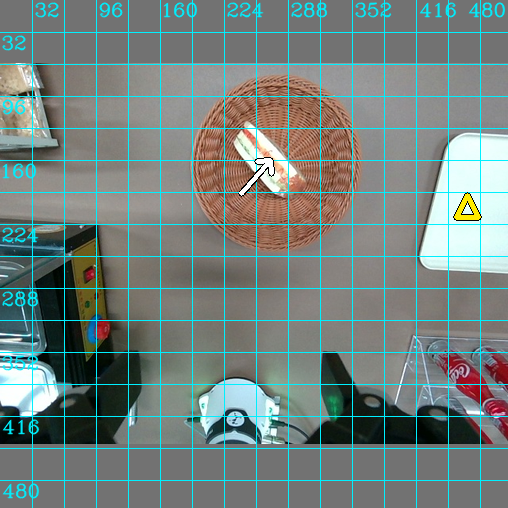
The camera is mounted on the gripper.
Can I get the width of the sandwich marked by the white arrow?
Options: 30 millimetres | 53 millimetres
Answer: 53 millimetres
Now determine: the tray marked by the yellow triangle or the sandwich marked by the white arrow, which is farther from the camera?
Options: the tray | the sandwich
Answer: the tray
